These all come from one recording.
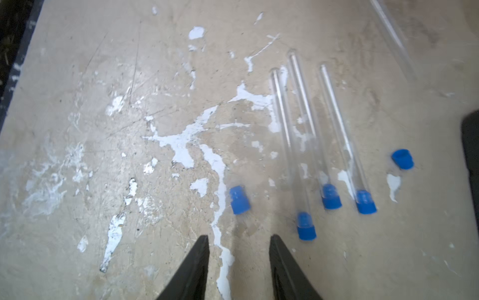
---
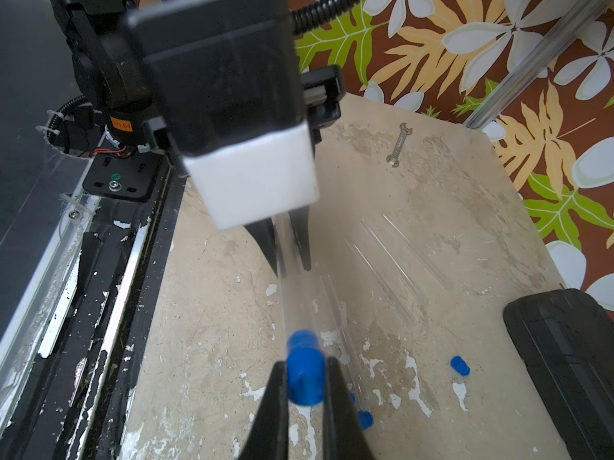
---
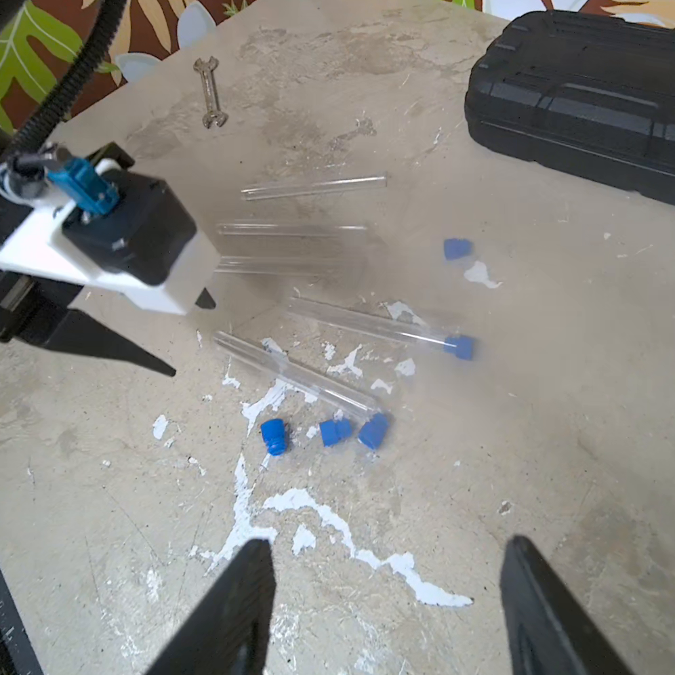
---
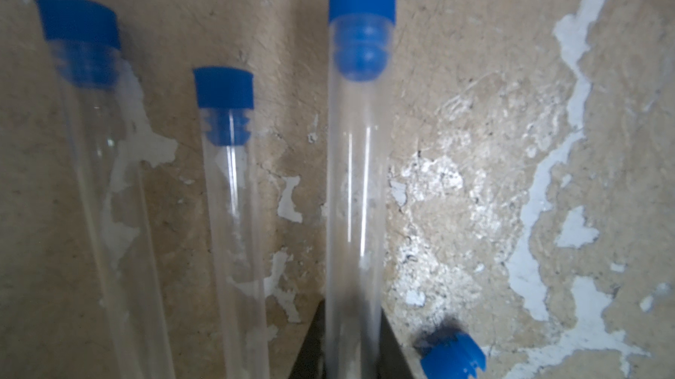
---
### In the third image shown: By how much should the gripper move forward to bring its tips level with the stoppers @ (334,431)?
18.1 cm

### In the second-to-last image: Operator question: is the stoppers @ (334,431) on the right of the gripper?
no

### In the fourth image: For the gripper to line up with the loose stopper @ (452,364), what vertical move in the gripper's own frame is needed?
down: 1.0 cm

